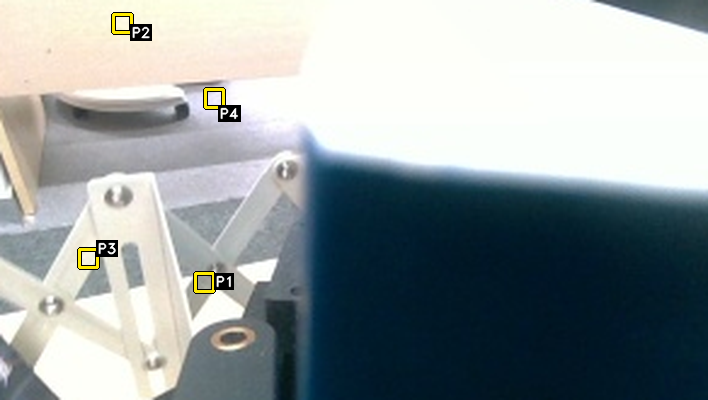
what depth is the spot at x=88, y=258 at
Approx. 0.22 m
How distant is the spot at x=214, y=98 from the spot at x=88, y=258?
Approx. 1.95 m
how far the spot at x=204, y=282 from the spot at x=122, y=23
Approx. 1.19 m
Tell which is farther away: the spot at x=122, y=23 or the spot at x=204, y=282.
The spot at x=122, y=23
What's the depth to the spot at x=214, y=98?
Approx. 2.07 m
